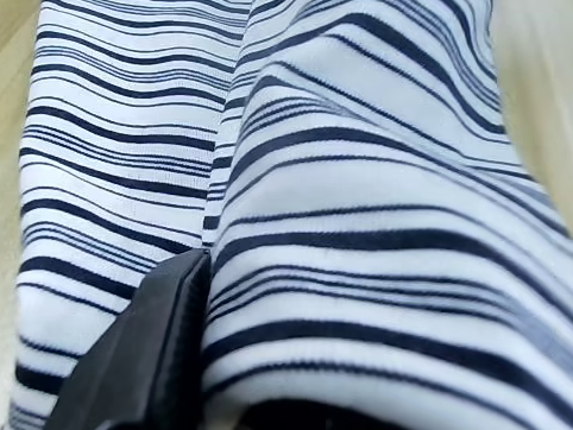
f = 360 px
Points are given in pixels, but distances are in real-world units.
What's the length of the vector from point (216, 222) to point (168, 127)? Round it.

About 4 cm.

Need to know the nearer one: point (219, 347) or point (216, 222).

Point (219, 347).

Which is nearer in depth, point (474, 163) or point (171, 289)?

Point (171, 289).

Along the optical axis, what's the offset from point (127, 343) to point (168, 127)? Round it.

About 6 cm.

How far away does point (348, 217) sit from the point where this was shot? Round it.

About 7 cm.

